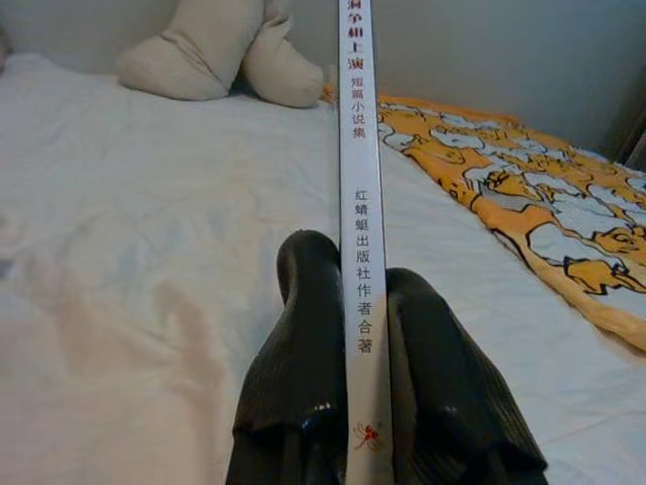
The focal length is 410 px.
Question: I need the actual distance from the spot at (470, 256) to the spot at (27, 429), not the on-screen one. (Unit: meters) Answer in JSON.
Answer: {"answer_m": 0.472}

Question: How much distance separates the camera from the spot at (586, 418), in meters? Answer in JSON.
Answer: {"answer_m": 0.325}

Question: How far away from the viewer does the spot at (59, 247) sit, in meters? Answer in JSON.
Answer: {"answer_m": 0.375}

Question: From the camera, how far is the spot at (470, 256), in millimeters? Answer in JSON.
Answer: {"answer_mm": 532}

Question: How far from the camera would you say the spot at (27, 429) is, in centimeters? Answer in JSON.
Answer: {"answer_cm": 22.7}

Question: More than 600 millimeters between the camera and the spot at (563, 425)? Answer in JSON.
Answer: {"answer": false}

